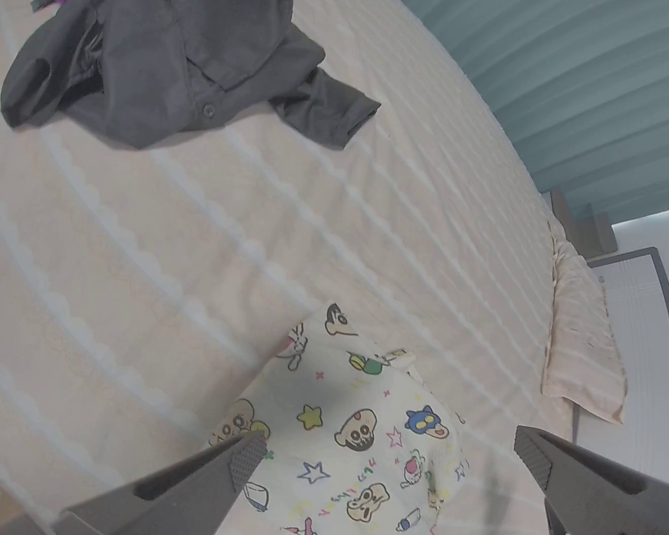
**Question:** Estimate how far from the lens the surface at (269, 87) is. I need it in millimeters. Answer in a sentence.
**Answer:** Looking through the camera, the surface at (269, 87) is about 280 mm away.

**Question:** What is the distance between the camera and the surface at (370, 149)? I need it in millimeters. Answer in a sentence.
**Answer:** In camera coordinates, the surface at (370, 149) has a depth of 388 mm.

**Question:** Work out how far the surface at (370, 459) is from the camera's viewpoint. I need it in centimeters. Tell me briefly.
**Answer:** The depth of the surface at (370, 459) is 20.5 cm.

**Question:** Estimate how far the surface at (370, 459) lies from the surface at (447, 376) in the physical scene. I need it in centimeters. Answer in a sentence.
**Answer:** In the real scene, the surface at (447, 376) and the surface at (370, 459) are separated by 19.1 cm, point to point.

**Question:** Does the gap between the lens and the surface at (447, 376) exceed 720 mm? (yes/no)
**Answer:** No

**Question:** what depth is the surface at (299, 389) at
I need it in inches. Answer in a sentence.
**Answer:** The surface at (299, 389) lies at roughly 8.1 in from the camera.

